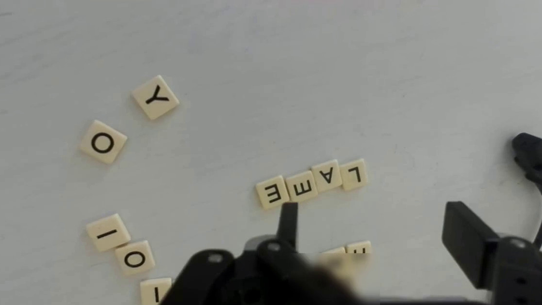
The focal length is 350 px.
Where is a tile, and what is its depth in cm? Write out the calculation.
Location: (103, 142)
Endpoints: (94, 157), (111, 127)
Size in the image = √((111 − 94)² + (157 − 127)²) = 34 px
True size ≈ 1.9 cm
Depth = focal length × true size ÷ size in the image = 350 × 1.9 ÷ 34 = 19.6 cm
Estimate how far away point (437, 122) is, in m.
0.259
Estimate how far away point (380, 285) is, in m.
0.282
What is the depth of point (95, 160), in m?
0.201
